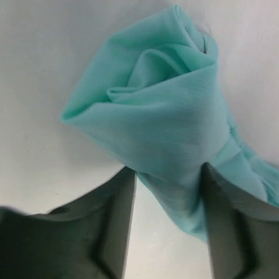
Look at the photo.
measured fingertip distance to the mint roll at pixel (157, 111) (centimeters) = 5
